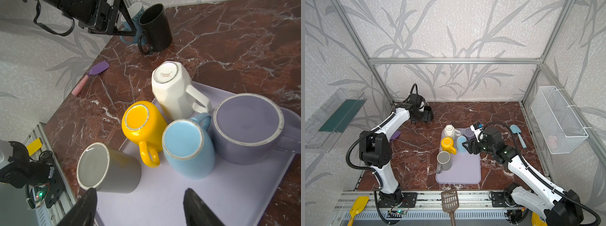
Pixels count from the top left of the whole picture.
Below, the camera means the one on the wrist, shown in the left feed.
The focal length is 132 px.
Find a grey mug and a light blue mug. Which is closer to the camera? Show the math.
Grey mug: pixel (110, 168), depth ≈ 21.6 cm
Light blue mug: pixel (186, 146), depth ≈ 18.1 cm
Compare the depths: 18.1 < 21.6
Closer: light blue mug
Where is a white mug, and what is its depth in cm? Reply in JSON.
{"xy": [170, 91], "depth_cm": 23.7}
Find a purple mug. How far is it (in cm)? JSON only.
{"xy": [247, 130], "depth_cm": 17.1}
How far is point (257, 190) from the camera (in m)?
0.20
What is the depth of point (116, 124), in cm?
40.8
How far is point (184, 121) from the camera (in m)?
0.20
